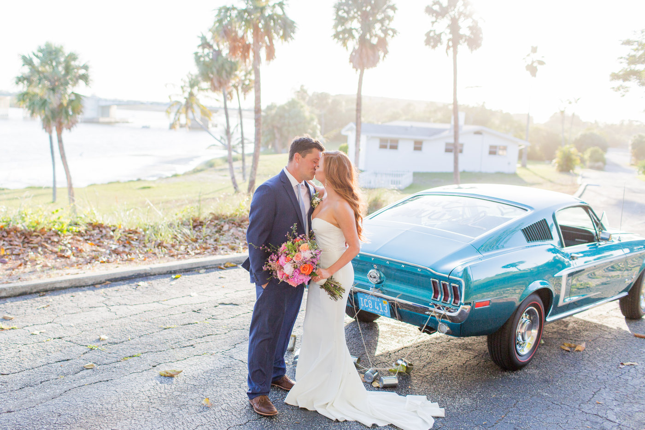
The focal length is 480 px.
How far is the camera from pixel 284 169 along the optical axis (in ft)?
11.0

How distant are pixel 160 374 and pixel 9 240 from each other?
493 cm

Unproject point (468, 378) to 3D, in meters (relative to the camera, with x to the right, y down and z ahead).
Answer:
(1.28, 1.43, 4.19)

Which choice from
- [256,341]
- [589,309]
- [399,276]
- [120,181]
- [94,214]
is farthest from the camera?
[120,181]

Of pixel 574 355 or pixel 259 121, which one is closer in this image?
pixel 574 355

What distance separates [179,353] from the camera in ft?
14.5

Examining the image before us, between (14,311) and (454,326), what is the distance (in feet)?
15.3

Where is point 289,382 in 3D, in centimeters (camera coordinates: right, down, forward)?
(-27, 135, 386)

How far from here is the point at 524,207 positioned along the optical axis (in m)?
4.77

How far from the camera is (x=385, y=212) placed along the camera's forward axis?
5.39m

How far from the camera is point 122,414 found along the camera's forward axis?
337 cm

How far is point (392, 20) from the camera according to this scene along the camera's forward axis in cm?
2641

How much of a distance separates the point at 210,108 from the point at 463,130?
1739 inches

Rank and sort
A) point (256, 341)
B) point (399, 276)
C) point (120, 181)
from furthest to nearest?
point (120, 181) → point (399, 276) → point (256, 341)

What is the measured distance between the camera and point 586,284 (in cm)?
494

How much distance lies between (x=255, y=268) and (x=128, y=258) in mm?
4971

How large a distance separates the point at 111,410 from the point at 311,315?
1.57m

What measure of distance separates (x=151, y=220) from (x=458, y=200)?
20.3 feet

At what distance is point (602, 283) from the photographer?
17.0ft

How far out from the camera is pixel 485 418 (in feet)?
11.5

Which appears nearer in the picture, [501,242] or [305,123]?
[501,242]

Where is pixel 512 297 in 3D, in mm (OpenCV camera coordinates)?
(1604, 692, 4039)

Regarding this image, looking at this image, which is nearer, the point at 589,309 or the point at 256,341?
the point at 256,341
